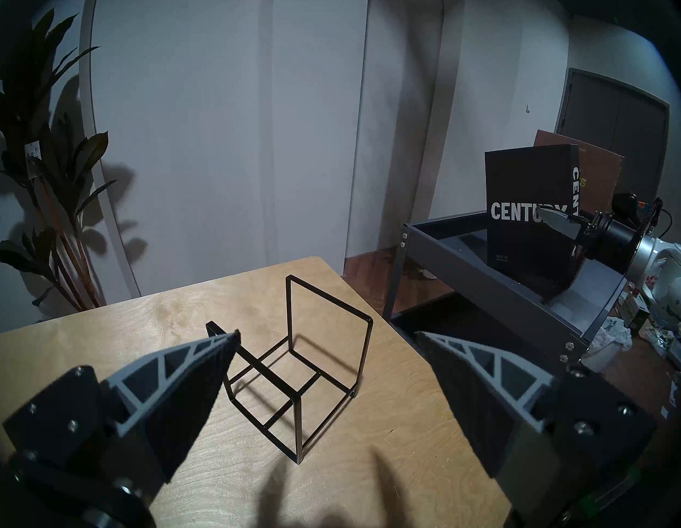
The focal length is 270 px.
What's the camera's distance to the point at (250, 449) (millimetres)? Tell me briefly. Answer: Depth: 268 mm.
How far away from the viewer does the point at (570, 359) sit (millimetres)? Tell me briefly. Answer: It's roughly 286 mm from the lens.
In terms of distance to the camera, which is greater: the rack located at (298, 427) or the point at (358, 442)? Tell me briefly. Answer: The farther one is the point at (358, 442).
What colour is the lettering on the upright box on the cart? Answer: The lettering is white.
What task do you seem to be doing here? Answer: Possibly handling a wire rack
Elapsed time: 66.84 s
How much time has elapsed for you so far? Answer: 66.84 s
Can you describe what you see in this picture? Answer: A black wire frame stands on a light wooden table between two gripper fingers, with a plant on the left and a dark cart holding a black box and part of another robot arm on the right.
